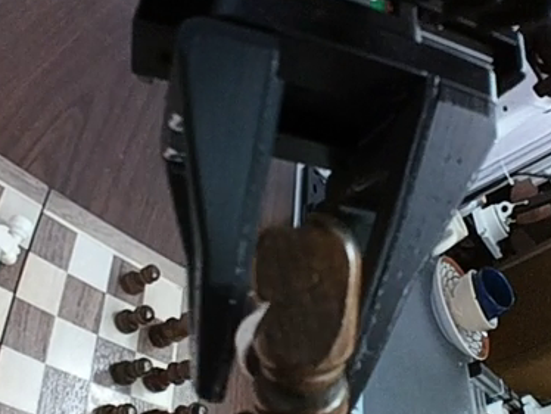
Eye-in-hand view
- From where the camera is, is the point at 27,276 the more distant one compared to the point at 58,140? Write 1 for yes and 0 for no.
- 0
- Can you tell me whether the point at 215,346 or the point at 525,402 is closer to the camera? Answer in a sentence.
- The point at 215,346 is closer to the camera.
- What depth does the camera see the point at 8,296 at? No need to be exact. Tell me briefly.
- 25 centimeters.
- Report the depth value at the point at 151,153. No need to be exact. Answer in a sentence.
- I'd say 44 centimeters.
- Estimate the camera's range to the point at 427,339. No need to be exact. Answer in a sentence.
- The point at 427,339 sits about 75 centimeters away.
